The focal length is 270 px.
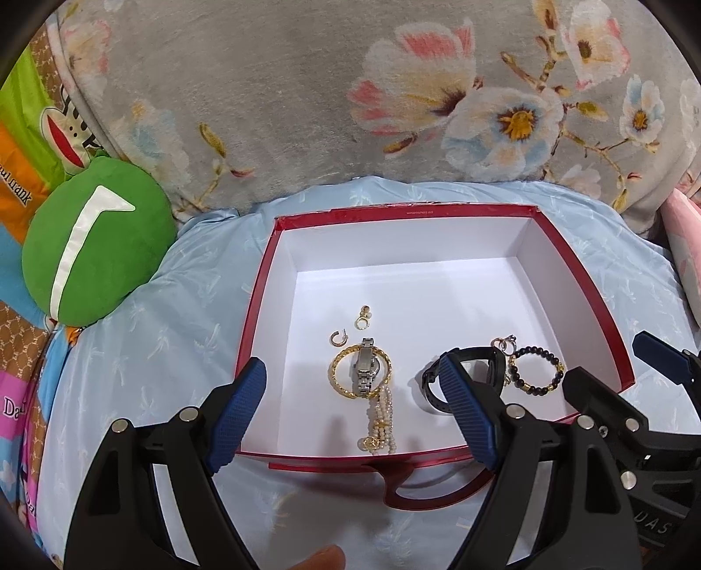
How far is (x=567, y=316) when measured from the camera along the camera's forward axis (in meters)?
0.230

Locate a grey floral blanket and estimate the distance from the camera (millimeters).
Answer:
(306,109), 315 millimeters

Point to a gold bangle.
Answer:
(339,381)

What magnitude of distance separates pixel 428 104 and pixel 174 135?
0.393 metres

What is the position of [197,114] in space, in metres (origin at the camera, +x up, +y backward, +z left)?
(0.253, -0.294, 0.227)

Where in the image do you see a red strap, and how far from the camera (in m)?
(416, 504), 0.134 m

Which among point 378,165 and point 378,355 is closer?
point 378,355

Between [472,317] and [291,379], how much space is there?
8.25 inches

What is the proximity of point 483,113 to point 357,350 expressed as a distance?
1.217ft

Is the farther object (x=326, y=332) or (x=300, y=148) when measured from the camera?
(x=300, y=148)

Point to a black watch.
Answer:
[482, 354]

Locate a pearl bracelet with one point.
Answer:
[381,421]

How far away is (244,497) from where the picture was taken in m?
0.175

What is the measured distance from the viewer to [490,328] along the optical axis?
27.3cm

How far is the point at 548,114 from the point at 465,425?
45.9cm

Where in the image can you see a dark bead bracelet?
[536,371]

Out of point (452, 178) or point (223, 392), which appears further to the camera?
point (452, 178)

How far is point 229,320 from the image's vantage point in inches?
12.41

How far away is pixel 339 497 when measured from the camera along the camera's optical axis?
177 millimetres

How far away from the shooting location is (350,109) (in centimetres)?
31.8

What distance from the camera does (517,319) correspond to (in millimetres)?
276

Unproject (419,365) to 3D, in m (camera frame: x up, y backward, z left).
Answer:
(-0.082, -0.256, -0.069)

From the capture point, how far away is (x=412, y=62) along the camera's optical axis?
24.6cm
